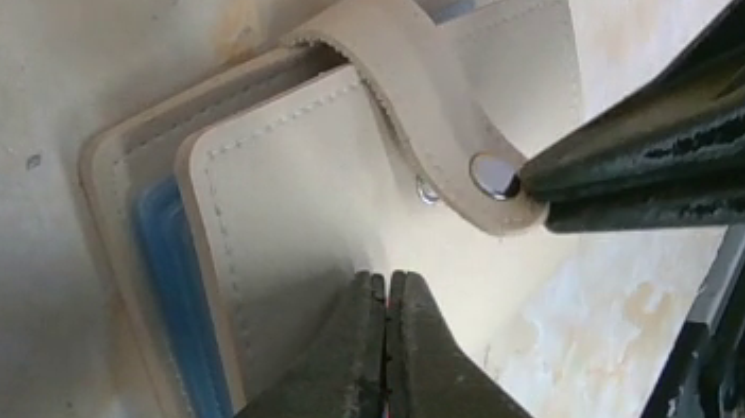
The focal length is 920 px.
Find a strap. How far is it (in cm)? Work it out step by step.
Location: (372, 26)
Edges: (334, 7), (542, 213)
Apparent size = √((542 − 334)² + (213 − 7)²) = 293 px
Actual size ≈ 4.9 cm
Depth = focal length × actual size ÷ apparent size = 920 × 4.9 ÷ 293 = 15.4 cm
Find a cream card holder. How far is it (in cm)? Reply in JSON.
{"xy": [327, 151], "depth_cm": 14.0}
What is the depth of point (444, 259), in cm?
17.1
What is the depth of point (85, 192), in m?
0.124
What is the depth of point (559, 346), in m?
0.264
